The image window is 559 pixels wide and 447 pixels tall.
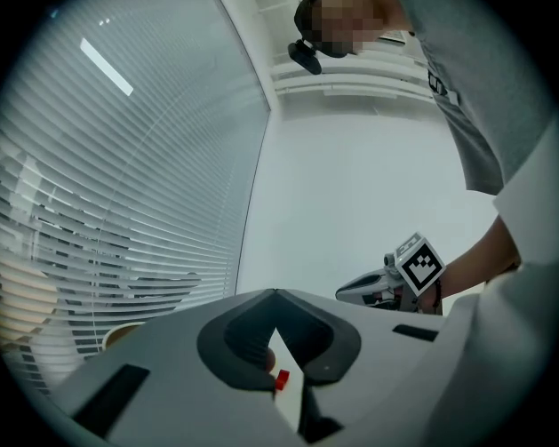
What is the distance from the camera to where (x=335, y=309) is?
6.9cm

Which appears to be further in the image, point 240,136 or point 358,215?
point 358,215

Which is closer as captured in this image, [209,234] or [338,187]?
[209,234]

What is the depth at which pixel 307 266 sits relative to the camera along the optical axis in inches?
30.62

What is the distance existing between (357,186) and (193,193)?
0.957 metres

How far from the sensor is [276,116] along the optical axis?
1.010 m

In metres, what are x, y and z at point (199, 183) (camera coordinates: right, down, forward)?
(-0.281, -0.141, 0.421)

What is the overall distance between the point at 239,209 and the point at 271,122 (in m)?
0.802

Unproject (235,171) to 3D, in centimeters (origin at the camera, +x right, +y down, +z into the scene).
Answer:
(-21.2, -25.1, 61.0)

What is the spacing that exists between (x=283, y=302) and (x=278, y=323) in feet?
0.080

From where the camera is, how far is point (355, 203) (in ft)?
2.666

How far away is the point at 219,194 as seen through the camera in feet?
1.726

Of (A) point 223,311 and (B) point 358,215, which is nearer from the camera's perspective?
(A) point 223,311

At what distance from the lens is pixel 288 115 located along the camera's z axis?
1.177m

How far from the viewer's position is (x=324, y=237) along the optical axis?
0.797 metres

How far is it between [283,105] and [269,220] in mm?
1235

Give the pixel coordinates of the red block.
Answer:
(282,379)

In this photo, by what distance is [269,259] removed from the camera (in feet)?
2.668
